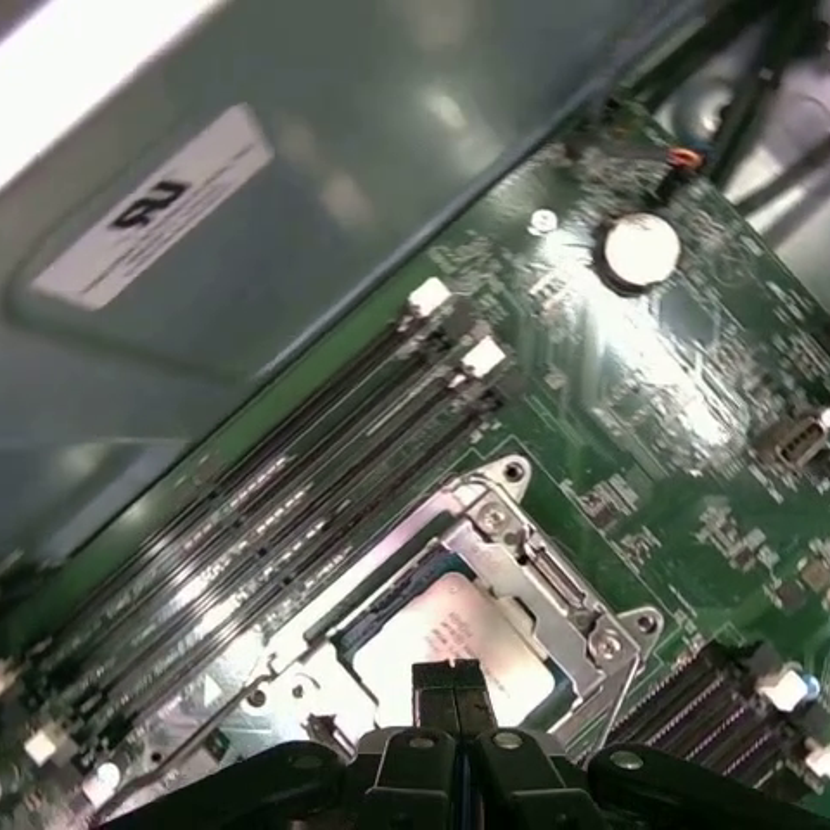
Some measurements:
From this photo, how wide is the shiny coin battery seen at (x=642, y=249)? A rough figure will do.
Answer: 23 mm wide.
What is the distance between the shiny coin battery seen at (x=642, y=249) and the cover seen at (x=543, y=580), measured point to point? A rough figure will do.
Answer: Looks like 93 mm.
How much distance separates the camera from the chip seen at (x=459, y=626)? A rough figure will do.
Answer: It's roughly 181 mm from the lens.
